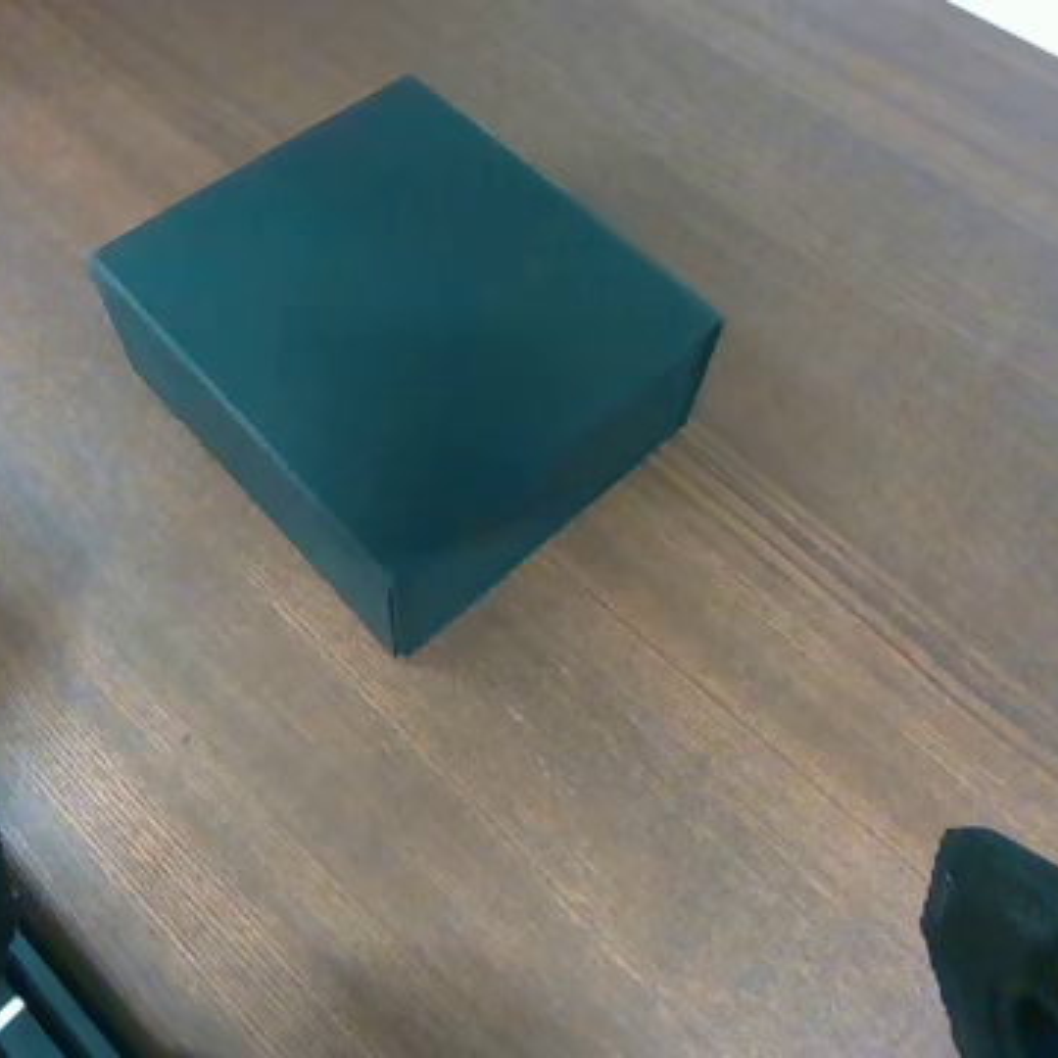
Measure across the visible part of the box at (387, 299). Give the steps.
Physical span ≈ 21.4 cm
Endpoints: (261, 159), (578, 510)
Apparent span = √((578 - 261)² + (510 - 159)²) = 473 px
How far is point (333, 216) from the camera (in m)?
0.419
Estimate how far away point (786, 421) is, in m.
0.473
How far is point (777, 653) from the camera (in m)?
0.418
